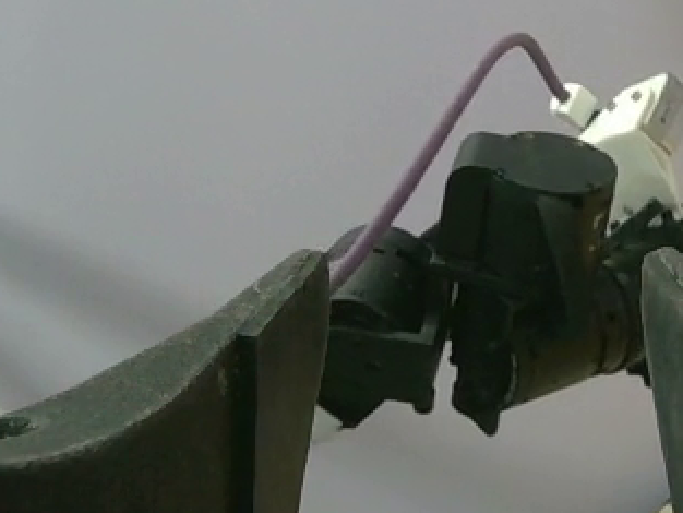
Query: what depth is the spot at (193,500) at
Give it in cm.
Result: 8.8 cm.
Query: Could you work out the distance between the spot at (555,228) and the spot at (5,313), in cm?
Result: 58.7 cm.
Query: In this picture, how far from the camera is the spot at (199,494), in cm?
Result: 8.9 cm.
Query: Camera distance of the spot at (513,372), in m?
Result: 0.367 m.
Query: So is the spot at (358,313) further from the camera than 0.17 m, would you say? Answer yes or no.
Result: Yes.
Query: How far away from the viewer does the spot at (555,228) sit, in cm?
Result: 33.8 cm.
